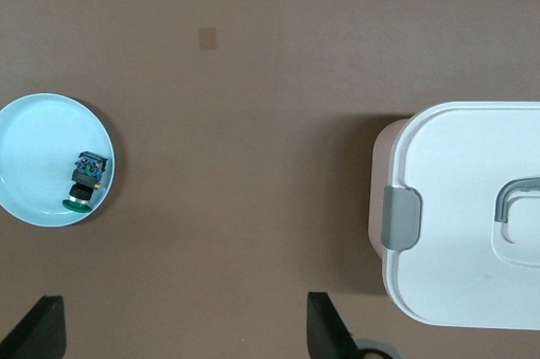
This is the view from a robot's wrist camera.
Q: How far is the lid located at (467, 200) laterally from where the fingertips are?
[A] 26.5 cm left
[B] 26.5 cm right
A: B
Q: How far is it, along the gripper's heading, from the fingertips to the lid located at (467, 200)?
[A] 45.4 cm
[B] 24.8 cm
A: B
